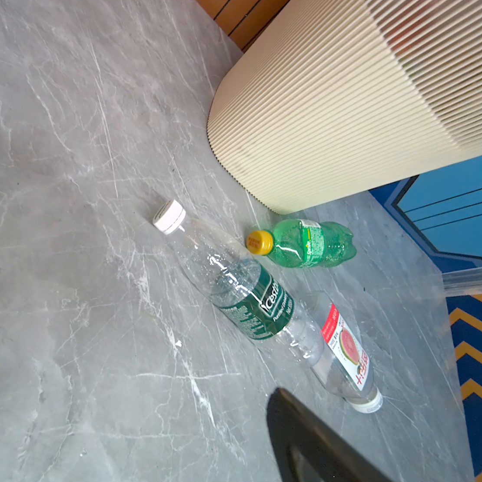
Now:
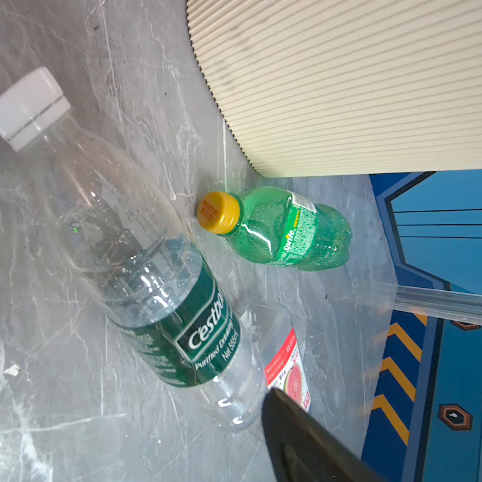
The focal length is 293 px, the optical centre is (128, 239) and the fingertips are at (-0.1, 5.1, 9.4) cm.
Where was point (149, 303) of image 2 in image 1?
[237, 290]
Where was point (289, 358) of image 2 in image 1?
[337, 324]
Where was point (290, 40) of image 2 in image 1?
[272, 147]
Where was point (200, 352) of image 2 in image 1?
[273, 310]
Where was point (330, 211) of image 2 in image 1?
[331, 224]
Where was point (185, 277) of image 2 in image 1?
[253, 276]
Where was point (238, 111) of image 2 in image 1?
[253, 183]
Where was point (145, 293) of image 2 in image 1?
[234, 286]
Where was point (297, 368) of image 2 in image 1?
[346, 332]
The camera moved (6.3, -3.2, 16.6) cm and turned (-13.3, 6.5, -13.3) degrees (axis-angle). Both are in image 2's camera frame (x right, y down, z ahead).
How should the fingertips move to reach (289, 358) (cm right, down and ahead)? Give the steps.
Same point in image 1: (337, 324)
Lens distortion: small
Without the rotation = (337, 324) rotated by (13.3, -6.5, 13.3) degrees = (267, 288)
Shift in y = 288 - 358 = -70 px
Pixels from centre = 288 - 239 = 49 px
Depth = (focal length * move down - pixels from centre * move ahead) / shift = (293 * (-3.2) - 49 * 16.6) / (-70) = (-937.6 - 813.4) / (-70) = -1751 / (-70) = 25.0 cm
Right of the camera ~ 13.8 cm
Down from the camera ~ 9.5 cm
From the fingertips = (right, down, depth) - fingertips = (13.8, 9.5, 25.0) - (-0.1, 5.1, 9.4) = (13.9, 4.4, 15.6) cm
Would closing now pinch that exact spot? no
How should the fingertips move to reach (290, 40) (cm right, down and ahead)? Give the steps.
Same point in image 1: (272, 147)
Lens distortion: small
Without the rotation = (272, 147) rotated by (13.3, -6.5, 13.3) degrees = (269, 108)
Shift in y = 108 - 40 = 68 px
Pixels from centre = 108 - 239 = -131 px
Depth = (focal length * move down - pixels from centre * move ahead) / shift = (293 * (-3.2) - (-131) * 16.6) / 68 = (-937.6 - (-2174.6)) / 68 = 1237 / 68 = 18.2 cm
Right of the camera ~ 10.1 cm
Down from the camera ~ -11.6 cm
From the fingertips = (right, down, depth) - fingertips = (10.1, -11.6, 18.2) - (-0.1, 5.1, 9.4) = (10.2, -16.7, 8.8) cm
Would closing now pinch that exact spot? no
